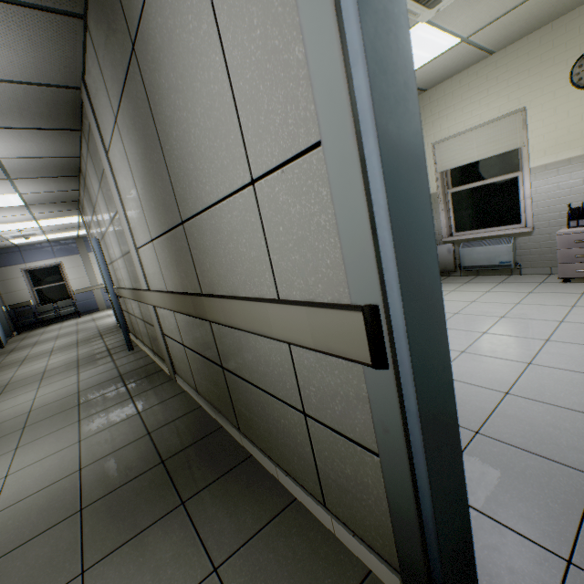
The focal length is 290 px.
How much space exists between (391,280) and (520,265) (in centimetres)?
525

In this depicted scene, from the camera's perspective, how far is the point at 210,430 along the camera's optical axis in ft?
7.81

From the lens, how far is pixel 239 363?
1761 millimetres

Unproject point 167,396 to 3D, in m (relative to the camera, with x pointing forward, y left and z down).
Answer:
(3.16, 1.35, 1.13)

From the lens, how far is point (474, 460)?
1.58 metres

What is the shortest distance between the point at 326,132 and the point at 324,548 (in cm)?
166

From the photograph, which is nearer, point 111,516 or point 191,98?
point 191,98

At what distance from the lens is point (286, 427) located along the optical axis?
1497mm

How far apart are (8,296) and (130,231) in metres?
12.5

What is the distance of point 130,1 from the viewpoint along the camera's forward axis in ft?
5.00

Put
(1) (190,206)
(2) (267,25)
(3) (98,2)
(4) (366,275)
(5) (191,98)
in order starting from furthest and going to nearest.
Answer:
1. (3) (98,2)
2. (1) (190,206)
3. (5) (191,98)
4. (2) (267,25)
5. (4) (366,275)

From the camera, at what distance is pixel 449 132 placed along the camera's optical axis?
4.96m

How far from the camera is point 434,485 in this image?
85cm

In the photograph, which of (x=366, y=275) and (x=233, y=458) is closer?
(x=366, y=275)

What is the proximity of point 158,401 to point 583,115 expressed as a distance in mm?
6205

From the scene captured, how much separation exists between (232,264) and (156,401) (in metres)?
2.37

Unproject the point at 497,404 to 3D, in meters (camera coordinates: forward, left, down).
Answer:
(1.96, -1.38, 0.76)

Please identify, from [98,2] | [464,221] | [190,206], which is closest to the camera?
[190,206]

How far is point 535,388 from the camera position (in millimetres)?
2035

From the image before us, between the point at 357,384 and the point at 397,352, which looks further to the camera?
the point at 357,384

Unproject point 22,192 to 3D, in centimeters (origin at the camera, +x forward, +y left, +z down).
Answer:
(564, 521, -191)

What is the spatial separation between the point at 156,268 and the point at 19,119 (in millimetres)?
2524

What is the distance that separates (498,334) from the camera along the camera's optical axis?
2.92 metres
